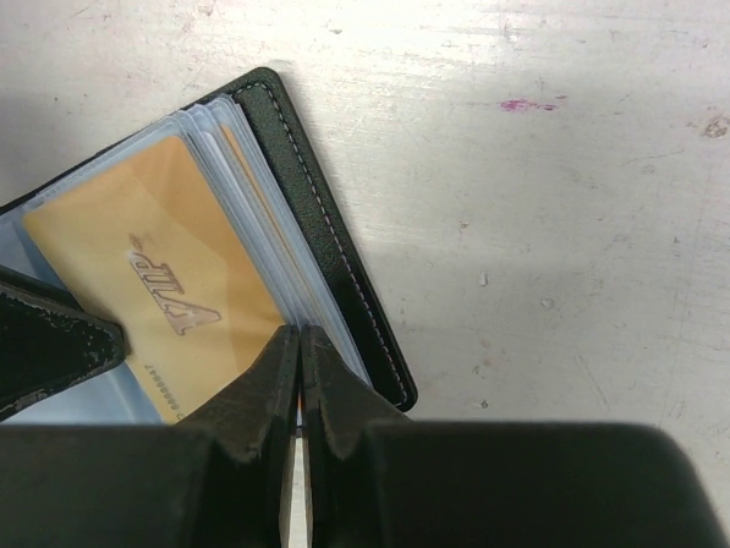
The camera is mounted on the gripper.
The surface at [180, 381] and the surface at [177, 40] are 10.0 cm apart.
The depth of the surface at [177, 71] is 14.2 cm.
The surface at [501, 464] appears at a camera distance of 3.3 cm.
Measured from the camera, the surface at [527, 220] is 14.0 cm away.
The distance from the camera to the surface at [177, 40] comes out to 14.0 cm.
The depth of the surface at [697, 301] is 14.0 cm.
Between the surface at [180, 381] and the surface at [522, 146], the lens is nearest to the surface at [522, 146].
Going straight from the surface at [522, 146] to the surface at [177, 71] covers 9.4 cm.
